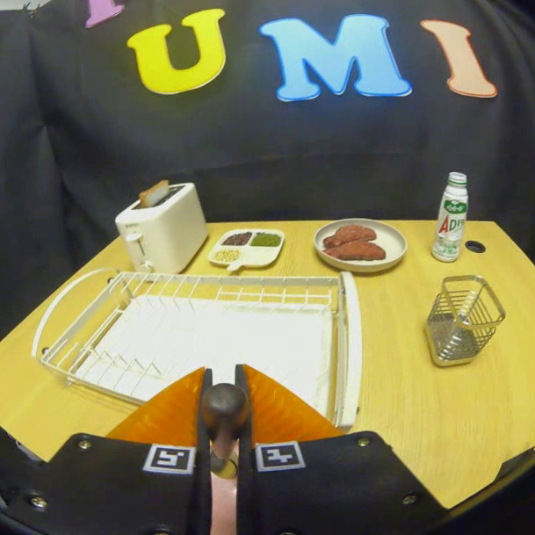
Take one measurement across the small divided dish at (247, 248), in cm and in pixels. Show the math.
Physical size ~ 16.6 cm
Edge pixels: (209, 252), (282, 245)
Apparent size = sqrt((282 - 209)**2 + (252 - 245)**2) = 73 px
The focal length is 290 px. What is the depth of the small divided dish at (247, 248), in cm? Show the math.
Distance from the camera = focal length * physical size / apparent size = 290 * 16.6 / 73 = 65.9 cm
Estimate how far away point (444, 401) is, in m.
0.218
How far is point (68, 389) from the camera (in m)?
0.346
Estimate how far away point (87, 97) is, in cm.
71.1
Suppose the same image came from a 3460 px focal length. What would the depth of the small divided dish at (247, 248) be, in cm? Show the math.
Distance from the camera = focal length * physical size / apparent size = 3460 * 16.6 / 73 = 786.8 cm
